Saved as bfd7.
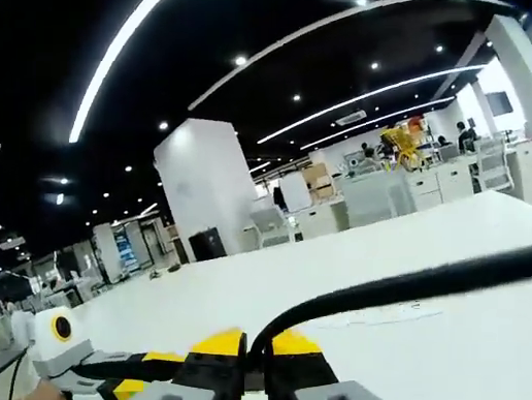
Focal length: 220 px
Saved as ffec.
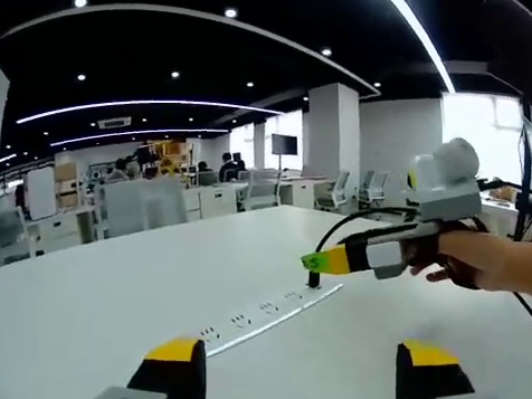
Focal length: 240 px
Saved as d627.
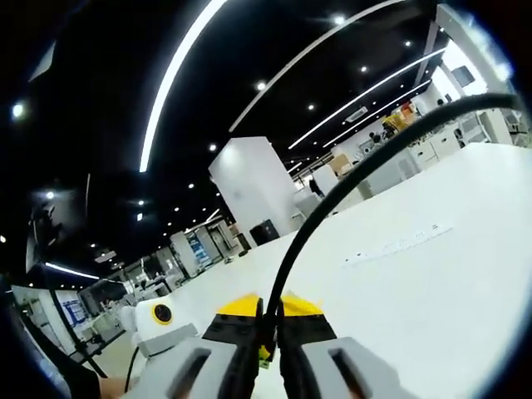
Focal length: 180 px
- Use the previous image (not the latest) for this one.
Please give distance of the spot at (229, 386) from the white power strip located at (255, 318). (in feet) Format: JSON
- {"estimate_ft": 0.3}
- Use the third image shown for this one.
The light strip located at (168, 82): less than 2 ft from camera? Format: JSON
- {"estimate": false}
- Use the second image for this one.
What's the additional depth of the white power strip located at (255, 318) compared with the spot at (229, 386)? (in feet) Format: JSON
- {"estimate_ft": 0.3}
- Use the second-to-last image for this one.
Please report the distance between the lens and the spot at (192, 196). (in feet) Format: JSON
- {"estimate_ft": 6.9}
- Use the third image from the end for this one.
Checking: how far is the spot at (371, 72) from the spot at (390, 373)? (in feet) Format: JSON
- {"estimate_ft": 15.4}
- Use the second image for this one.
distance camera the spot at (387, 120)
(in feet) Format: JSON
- {"estimate_ft": 14.2}
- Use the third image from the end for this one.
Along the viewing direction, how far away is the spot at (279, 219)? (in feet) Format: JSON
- {"estimate_ft": 8.3}
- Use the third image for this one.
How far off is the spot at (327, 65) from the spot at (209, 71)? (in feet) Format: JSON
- {"estimate_ft": 7.3}
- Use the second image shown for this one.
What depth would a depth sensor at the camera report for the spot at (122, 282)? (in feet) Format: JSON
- {"estimate_ft": 1.1}
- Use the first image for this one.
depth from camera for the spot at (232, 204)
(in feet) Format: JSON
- {"estimate_ft": 9.9}
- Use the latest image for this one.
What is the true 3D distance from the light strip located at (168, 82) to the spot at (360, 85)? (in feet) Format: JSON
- {"estimate_ft": 14.7}
